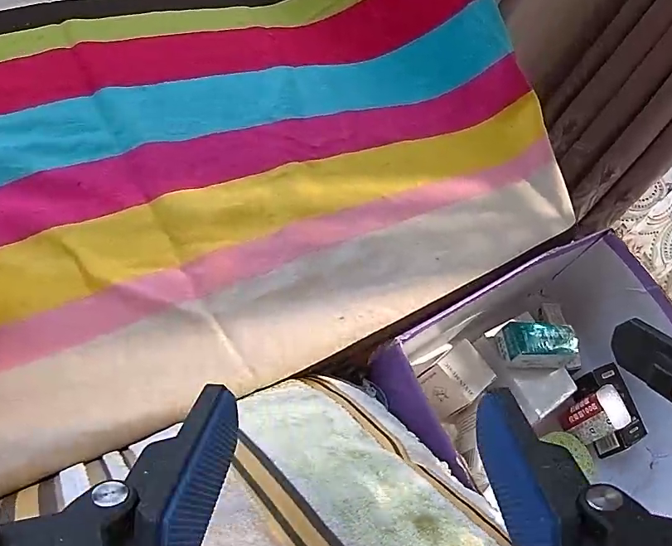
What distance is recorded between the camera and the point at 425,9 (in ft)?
1.492

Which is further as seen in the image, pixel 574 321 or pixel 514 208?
pixel 574 321

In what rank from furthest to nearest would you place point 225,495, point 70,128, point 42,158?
point 70,128 > point 42,158 > point 225,495

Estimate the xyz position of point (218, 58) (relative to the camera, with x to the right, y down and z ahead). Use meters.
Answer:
(-0.096, -0.173, 0.381)

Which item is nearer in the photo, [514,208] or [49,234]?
[49,234]

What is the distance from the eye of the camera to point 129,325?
0.232 meters

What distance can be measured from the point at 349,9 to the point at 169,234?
0.331 m

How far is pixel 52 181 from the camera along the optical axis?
0.258 metres

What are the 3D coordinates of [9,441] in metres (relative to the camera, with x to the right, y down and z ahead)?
(-0.140, 0.073, 0.179)

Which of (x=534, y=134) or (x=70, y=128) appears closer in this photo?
(x=70, y=128)

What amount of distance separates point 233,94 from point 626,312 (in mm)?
414

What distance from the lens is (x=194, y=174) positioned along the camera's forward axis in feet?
0.984

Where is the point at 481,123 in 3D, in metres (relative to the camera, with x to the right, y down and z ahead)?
(0.136, -0.141, 0.453)

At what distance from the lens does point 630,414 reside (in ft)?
1.328

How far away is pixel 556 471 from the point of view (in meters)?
0.083

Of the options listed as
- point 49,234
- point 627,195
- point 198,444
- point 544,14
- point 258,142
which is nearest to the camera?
point 198,444

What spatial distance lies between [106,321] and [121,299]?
0.015m

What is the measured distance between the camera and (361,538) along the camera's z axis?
150 mm

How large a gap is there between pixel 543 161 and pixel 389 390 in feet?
0.937

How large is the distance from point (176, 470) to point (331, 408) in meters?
0.143

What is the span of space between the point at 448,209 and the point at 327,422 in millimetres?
214

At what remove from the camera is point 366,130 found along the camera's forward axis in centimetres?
39.0

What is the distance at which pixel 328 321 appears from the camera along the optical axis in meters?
0.276
